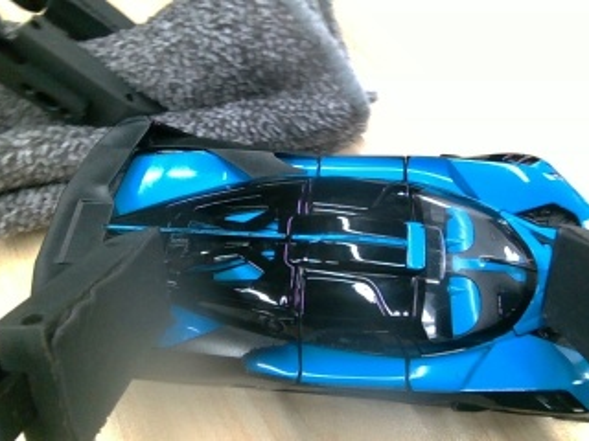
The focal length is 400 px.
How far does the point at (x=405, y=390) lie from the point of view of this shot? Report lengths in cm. 8.8cm
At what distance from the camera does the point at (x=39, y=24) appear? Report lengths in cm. 10.5cm
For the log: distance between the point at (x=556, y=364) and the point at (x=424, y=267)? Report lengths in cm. 3.7cm
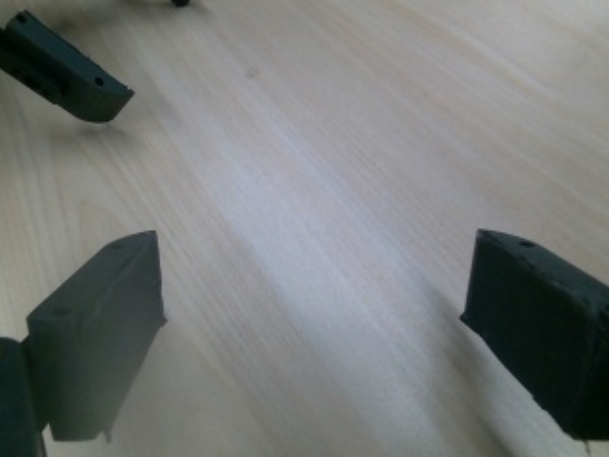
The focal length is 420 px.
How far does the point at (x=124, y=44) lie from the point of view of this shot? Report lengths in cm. 18.4cm
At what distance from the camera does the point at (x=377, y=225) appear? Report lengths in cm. 13.2cm
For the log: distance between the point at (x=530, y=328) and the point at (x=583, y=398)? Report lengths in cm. 1.4cm
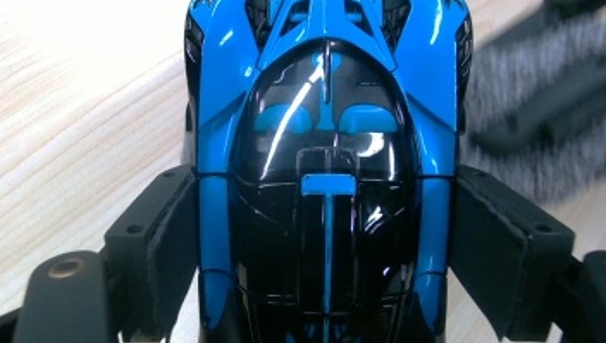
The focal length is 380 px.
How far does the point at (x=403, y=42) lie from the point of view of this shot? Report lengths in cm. 8.2cm
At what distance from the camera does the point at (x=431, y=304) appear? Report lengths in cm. 8.4cm
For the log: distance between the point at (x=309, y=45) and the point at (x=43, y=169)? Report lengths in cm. 18.8cm
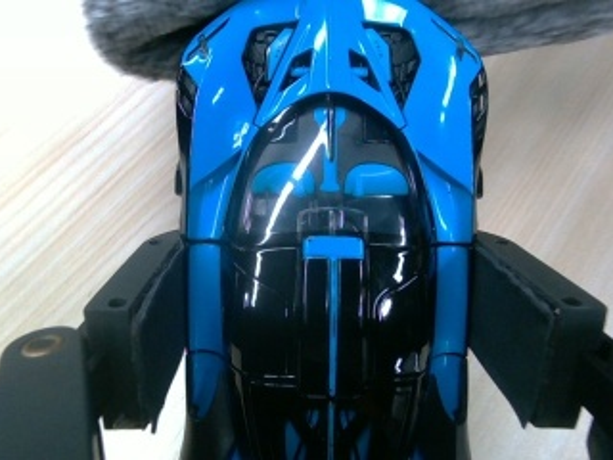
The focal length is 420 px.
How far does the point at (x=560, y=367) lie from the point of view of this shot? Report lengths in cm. 6.3cm
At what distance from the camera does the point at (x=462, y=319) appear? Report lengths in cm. 8.4cm
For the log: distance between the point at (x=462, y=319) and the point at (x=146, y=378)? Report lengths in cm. 6.0cm
